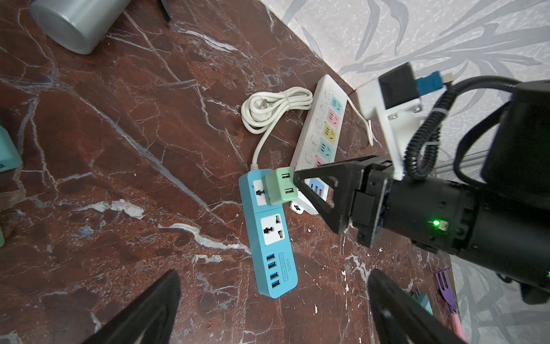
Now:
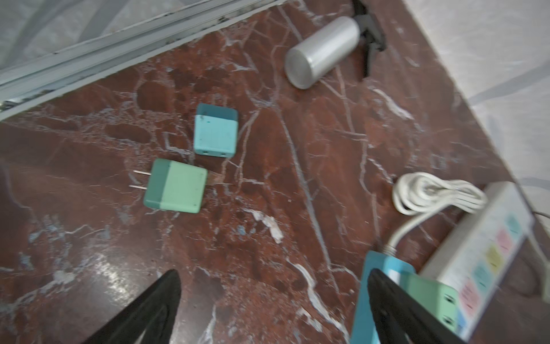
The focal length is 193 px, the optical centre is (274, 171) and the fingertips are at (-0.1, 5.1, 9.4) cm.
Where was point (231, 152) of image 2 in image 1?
[9, 160]
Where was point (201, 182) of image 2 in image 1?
out of view
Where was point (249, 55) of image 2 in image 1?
out of view
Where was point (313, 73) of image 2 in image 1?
[81, 32]
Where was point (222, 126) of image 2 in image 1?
out of view
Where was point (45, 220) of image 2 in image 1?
out of view
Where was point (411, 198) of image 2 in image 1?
[254, 118]
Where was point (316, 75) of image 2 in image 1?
[89, 33]
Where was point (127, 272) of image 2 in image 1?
out of view
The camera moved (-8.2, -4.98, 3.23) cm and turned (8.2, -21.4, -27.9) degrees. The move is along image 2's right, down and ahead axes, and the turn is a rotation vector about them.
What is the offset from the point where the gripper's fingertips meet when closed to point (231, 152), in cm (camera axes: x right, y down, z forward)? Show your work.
In image 1: (9, 160)
Lens distortion: small
With the camera's turn undone = (9, 160) rotated by (-8.2, 21.4, 27.9) degrees = (170, 115)
Shift in x = 170 - 231 = -61 px
Pixels from centre = 170 - 274 = -104 px
Depth = (focal length · move right - pixels from centre · move ahead) / shift = (193 · (-8.2) - (-104) · 3.23) / (-61) = (-1582.6 - (-335.92)) / (-61) = -1246.68 / (-61) = 20.4 cm
Right of the camera ≈ -4.5 cm
Down from the camera ≈ -1.8 cm
From the fingertips = (right, down, depth) - fingertips = (-4.5, -1.8, 20.4) - (-0.1, 5.1, 9.4) = (-4.4, -6.9, 11.0) cm
Would the fingertips close on that exact spot? no
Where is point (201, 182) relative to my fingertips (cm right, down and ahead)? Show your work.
In image 1: out of view, so can't triangulate
Estimated depth ≈ 18.3 cm
Right of the camera = (x - centre x) · depth / focal length = (201 - 274) · 18.3 / 193 = -6.9 cm
Down from the camera = (y - centre y) · depth / focal length = (182 - 171) · 18.3 / 193 = 1.0 cm
From the fingertips = (right, down, depth) - fingertips = (-6.9, 1.0, 18.3) - (-0.1, 5.1, 9.4) = (-6.8, -4.1, 8.9) cm
Would the fingertips close on that exact spot? no
